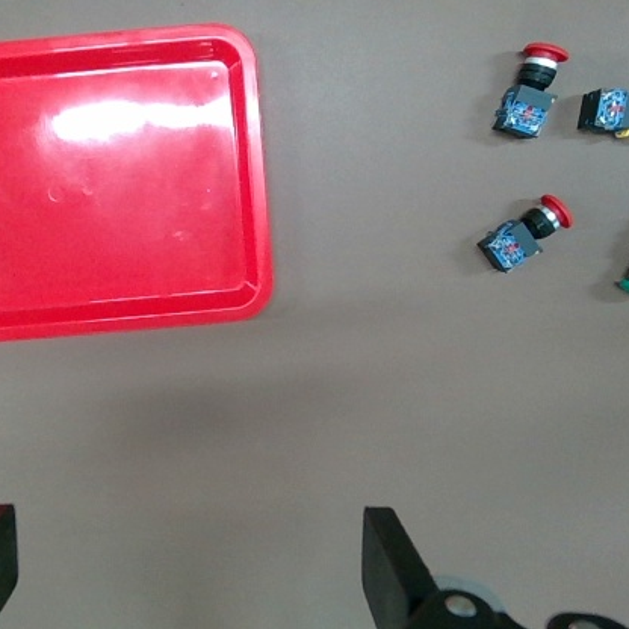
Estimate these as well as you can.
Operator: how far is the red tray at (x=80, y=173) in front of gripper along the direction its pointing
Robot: 0.399 m
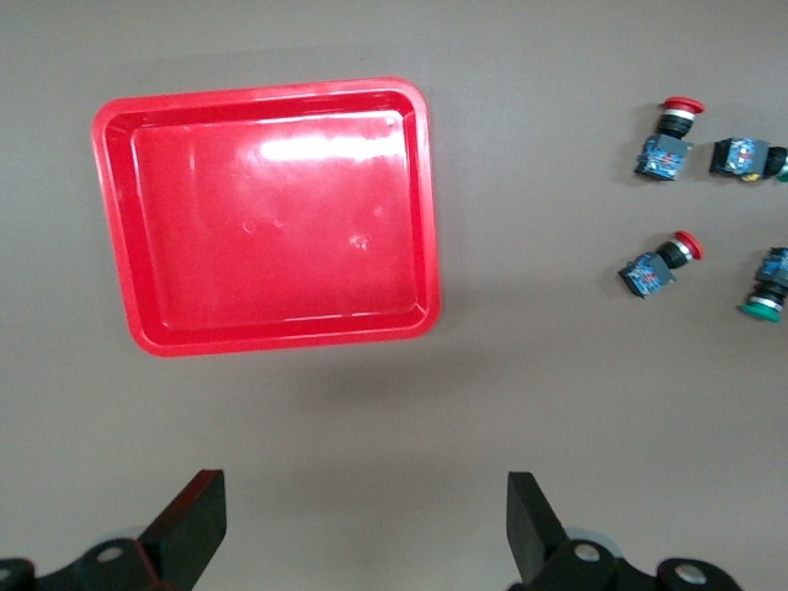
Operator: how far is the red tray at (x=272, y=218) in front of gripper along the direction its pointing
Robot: 0.358 m
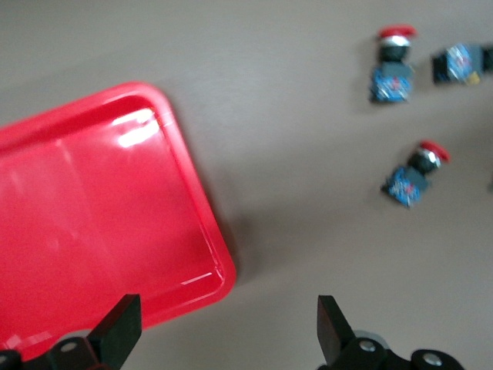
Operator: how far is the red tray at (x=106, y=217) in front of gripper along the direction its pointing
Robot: 0.190 m
